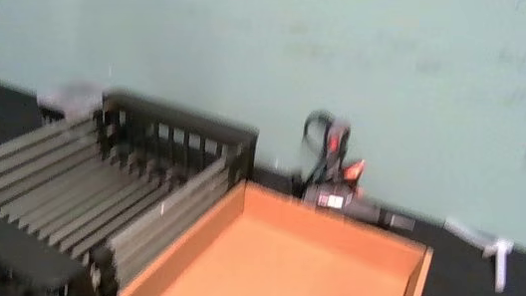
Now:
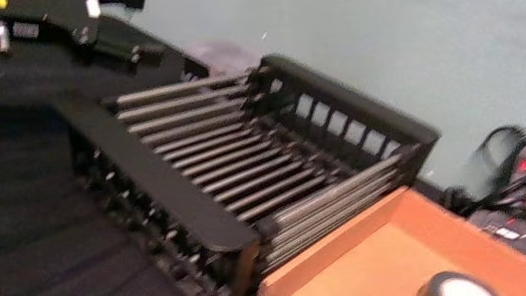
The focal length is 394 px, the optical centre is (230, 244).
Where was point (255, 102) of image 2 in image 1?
[108, 133]
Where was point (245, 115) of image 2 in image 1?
[102, 146]
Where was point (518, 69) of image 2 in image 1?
[308, 65]
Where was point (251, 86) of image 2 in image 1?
[98, 120]
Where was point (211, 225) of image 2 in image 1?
[42, 267]
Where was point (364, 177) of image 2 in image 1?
[196, 185]
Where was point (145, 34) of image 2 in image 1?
[4, 87]
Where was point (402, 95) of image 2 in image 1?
[234, 100]
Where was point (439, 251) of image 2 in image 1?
[285, 229]
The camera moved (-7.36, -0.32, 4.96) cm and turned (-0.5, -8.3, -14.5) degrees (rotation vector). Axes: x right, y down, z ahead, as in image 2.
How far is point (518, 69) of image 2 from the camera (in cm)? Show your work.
Same point in image 1: (308, 65)
Lens distortion: small
With the camera's turn undone = (308, 65) rotated by (0.5, 8.3, 14.5) degrees = (415, 86)
Parallax in x = 415 - 518 = -103 px
Pixels from centre = 415 - 230 = 185 px
Depth = (focal length * move right - pixels from centre * move ahead) / parallax = (394 * (-7.36) - 185 * 4.96) / (-103) = (-2899.84 - 917.6) / (-103) = -3817.44 / (-103) = 37.1 cm
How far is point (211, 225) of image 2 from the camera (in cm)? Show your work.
Same point in image 1: (42, 267)
Lens distortion: small
With the camera's turn undone = (42, 267) rotated by (0.5, 8.3, 14.5) degrees = (108, 224)
Parallax in x = 108 - 211 = -103 px
Pixels from centre = 108 - 230 = -122 px
Depth = (focal length * move right - pixels from centre * move ahead) / parallax = (394 * (-7.36) - (-122) * 4.96) / (-103) = (-2899.84 - (-605.12)) / (-103) = -2294.72 / (-103) = 22.3 cm
